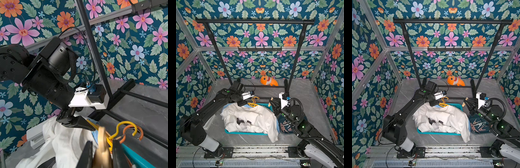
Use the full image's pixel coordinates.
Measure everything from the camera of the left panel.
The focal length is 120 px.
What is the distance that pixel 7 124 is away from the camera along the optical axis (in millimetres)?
699

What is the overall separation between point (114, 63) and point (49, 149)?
60.5 cm

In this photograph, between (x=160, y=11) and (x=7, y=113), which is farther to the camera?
(x=7, y=113)

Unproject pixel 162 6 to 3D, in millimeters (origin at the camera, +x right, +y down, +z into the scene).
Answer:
(301, -277, 420)

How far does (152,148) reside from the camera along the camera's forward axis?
384 millimetres

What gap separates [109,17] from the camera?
2.009ft

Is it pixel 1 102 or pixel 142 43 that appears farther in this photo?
pixel 1 102

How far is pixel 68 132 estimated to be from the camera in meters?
0.39

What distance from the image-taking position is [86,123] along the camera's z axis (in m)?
0.31

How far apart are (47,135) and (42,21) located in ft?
1.85

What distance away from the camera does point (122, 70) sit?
0.77 m

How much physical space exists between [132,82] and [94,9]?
1.517ft

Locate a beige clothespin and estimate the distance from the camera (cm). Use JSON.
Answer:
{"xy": [102, 141], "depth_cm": 8.1}

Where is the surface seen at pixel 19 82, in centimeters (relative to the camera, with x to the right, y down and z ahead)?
(-12.3, -0.4, 25.8)

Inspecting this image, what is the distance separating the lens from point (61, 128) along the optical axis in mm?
411

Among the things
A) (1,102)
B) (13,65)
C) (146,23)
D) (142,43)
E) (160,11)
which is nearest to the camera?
(13,65)

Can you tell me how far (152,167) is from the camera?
23.4 centimetres

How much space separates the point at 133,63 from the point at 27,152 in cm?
68.1
